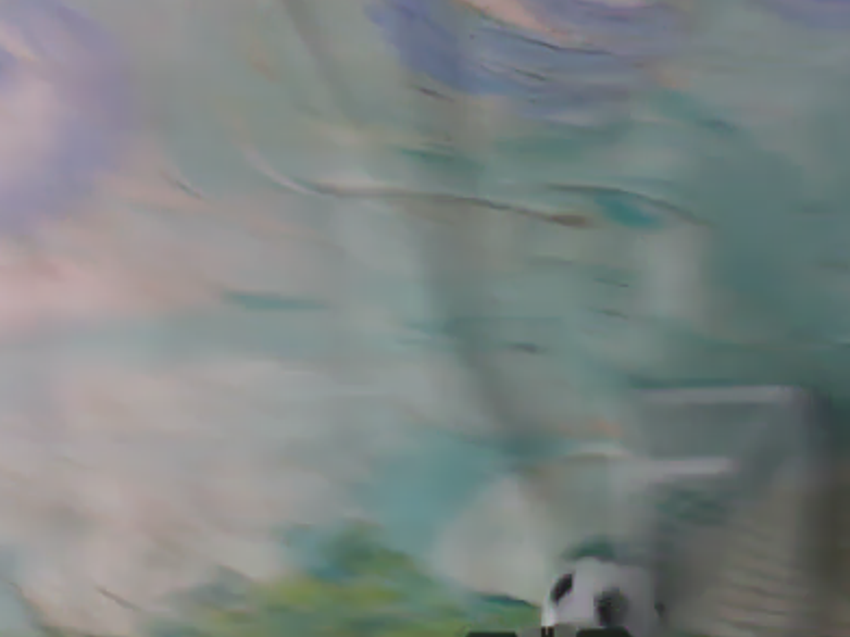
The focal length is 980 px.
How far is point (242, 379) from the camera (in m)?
0.271
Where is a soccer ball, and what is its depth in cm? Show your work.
Pixel: (598, 590)
Edge pixels: (551, 588), (659, 606)
Apparent span = √((659 - 551)² + (606 - 588)²) = 109 px
True span ≈ 3.2 cm
Depth = focal length × true span / apparent span = 980 × 3.2 / 109 = 28.8 cm
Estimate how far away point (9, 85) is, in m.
0.251
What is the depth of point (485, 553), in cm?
28.7
